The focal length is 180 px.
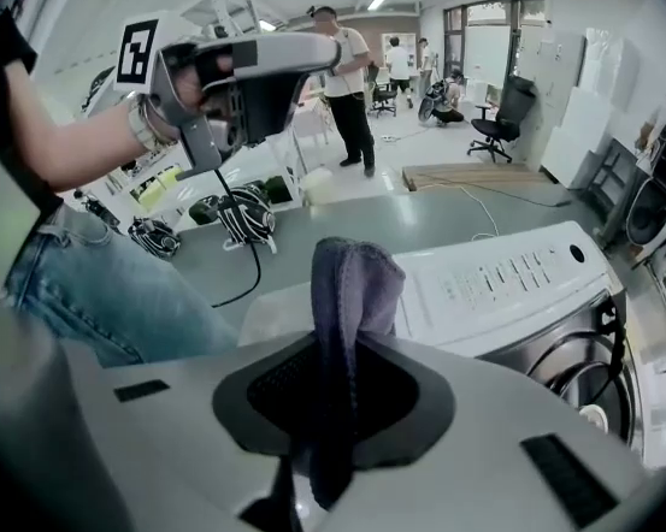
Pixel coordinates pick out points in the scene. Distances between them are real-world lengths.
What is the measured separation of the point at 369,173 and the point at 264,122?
2186mm

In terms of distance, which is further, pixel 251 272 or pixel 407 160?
pixel 407 160

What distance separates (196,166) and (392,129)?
360.9 centimetres

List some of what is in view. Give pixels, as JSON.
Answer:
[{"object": "grey cloth", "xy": [351, 291]}]

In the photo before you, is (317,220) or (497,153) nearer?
(317,220)

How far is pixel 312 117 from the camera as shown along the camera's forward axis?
172.0cm

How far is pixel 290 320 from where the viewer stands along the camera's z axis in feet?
0.70

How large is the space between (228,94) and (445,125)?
4.02 metres

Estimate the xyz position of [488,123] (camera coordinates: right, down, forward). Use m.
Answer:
(2.065, -1.825, 1.505)

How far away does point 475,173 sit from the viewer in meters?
1.50

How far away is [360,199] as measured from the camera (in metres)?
1.35

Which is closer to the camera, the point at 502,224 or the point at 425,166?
the point at 502,224

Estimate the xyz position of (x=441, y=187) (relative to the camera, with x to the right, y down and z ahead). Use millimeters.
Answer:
(994, -703, 1416)

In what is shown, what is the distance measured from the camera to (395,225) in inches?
45.29

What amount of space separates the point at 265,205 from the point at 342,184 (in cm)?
111.5

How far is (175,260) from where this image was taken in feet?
4.59

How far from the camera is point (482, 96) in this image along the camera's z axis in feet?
5.69

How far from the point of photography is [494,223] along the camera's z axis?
99.5 centimetres
